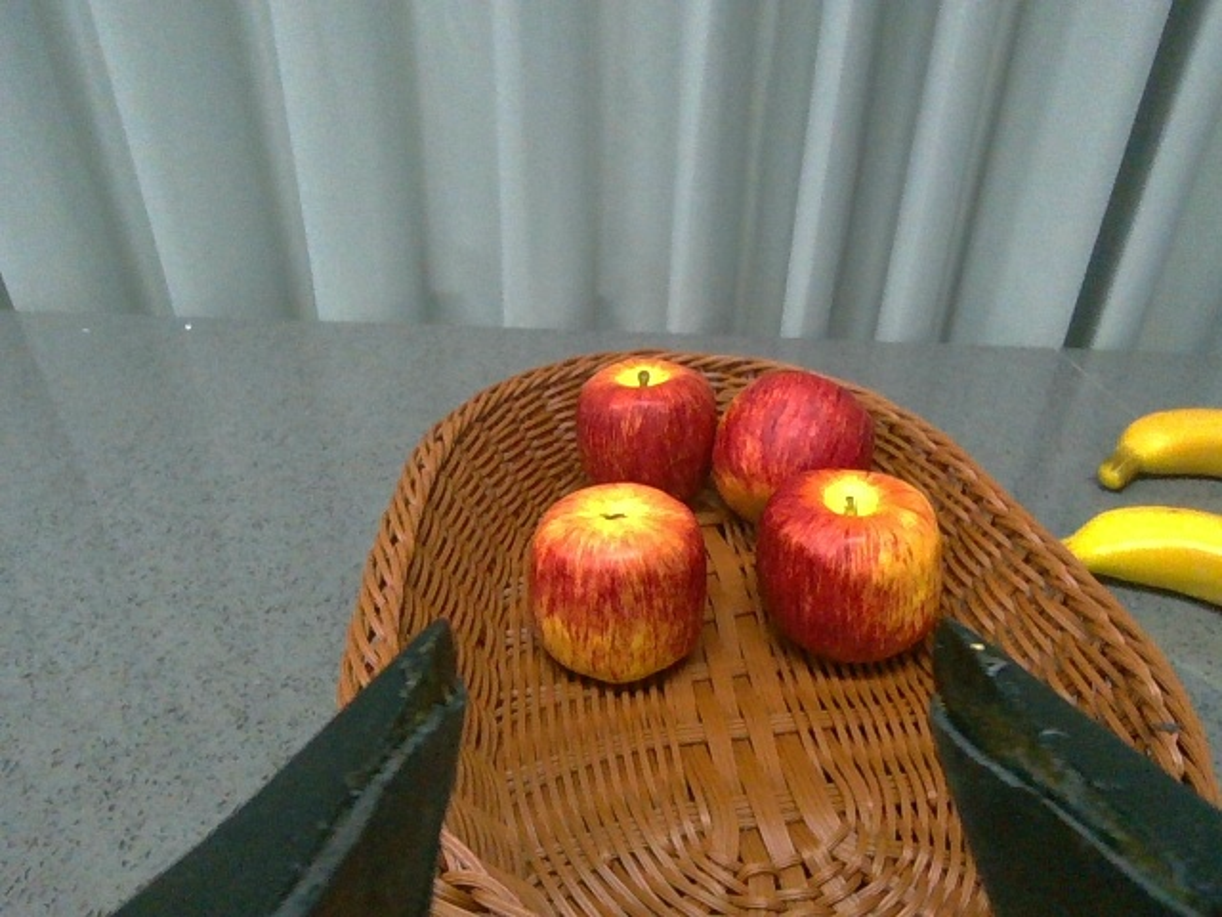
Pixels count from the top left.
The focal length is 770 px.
Query: How wide is the apples at (x=615, y=579), so I know how far to open the claw?
Options: 1.3 centimeters | 2.9 centimeters | 6.3 centimeters
Result: 6.3 centimeters
Query: How far back from the lens is the apple basket at (x=764, y=767)?
Options: 47.0 centimeters | 25.3 centimeters
Result: 25.3 centimeters
Query: Report the point-to-point distance between the apple basket at (x=764, y=767) and the apples at (x=615, y=579).
Options: 5.1 centimeters | 8.0 centimeters
Result: 8.0 centimeters
